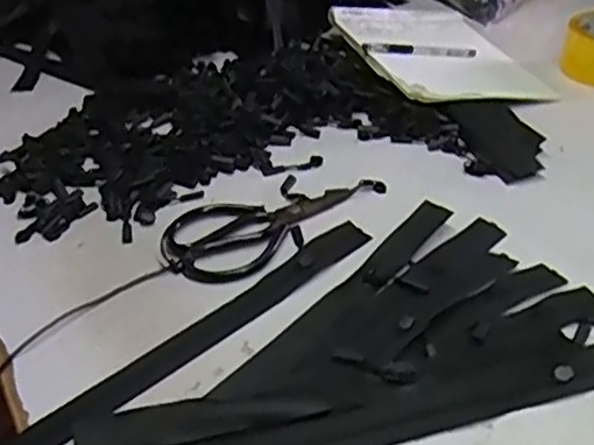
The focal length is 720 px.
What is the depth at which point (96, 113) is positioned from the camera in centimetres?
84.4

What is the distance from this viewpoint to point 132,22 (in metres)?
0.914

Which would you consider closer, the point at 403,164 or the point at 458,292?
the point at 458,292

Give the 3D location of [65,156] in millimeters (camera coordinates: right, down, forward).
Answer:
(-240, -68, 745)

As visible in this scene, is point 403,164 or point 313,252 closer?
point 313,252

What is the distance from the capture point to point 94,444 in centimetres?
46.5

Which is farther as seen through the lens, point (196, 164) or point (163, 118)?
point (163, 118)

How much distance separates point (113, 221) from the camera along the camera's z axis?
67.1 centimetres

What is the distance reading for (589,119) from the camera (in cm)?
80.5

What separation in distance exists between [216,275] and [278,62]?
31.5cm

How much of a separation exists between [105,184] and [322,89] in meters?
0.263

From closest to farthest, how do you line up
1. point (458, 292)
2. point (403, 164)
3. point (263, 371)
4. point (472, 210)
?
1. point (263, 371)
2. point (458, 292)
3. point (472, 210)
4. point (403, 164)

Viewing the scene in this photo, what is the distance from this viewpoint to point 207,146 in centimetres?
75.5

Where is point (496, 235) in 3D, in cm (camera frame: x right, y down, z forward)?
(17.4, 1.2, 63.9)

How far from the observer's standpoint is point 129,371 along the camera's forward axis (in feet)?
1.733

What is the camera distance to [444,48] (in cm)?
91.3

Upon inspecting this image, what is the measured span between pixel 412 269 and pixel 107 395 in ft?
0.851

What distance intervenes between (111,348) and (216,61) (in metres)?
0.504

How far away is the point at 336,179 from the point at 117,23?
386 mm

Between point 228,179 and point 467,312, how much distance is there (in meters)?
0.284

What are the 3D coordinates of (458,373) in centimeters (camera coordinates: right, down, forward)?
(11.4, 10.6, 51.2)

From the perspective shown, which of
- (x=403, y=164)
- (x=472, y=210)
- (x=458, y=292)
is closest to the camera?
(x=458, y=292)

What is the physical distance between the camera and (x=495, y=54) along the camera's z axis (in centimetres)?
90.9
